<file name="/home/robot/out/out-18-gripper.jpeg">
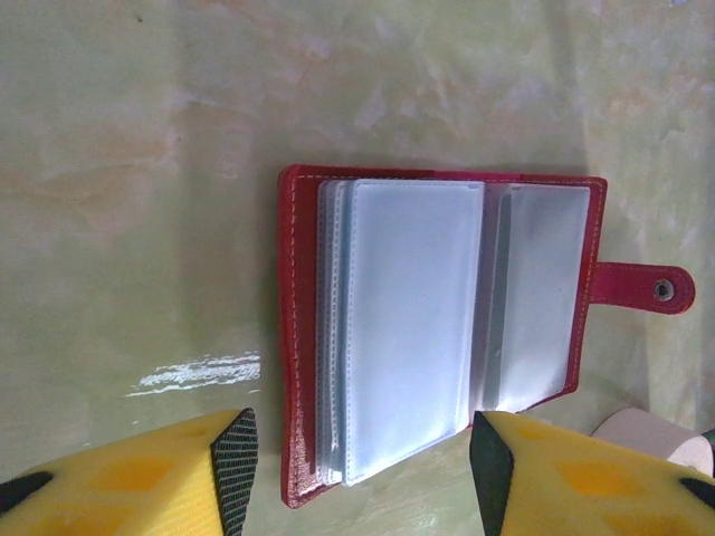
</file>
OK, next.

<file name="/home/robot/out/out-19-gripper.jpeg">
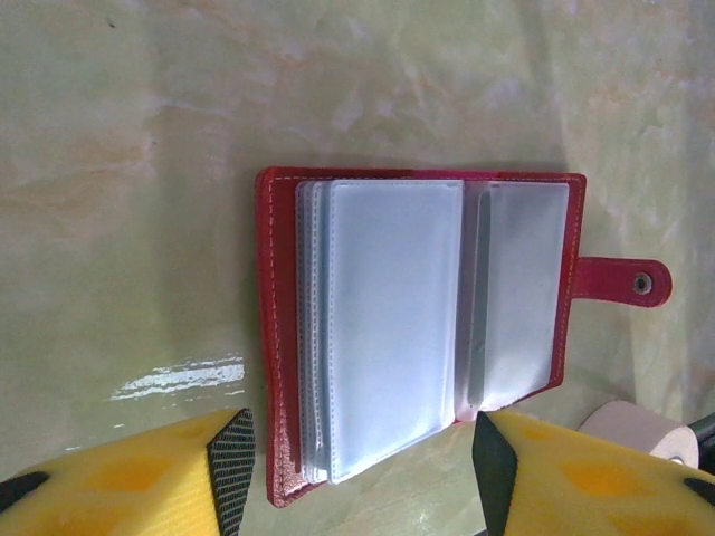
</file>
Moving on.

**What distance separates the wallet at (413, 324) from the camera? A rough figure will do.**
6 inches.

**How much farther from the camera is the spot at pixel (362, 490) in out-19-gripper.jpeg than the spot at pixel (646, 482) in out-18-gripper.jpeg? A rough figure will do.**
4 inches.

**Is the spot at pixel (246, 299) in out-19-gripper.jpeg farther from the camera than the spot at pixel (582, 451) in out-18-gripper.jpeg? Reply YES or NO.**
YES.

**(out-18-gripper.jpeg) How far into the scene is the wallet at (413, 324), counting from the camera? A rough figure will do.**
6 inches.

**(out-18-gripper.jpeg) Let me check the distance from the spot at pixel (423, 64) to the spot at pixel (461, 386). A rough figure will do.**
4 inches.

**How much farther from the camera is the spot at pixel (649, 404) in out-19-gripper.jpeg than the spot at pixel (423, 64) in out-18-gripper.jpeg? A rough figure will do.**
7 inches.

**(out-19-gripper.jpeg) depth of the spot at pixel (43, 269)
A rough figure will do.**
4 inches.

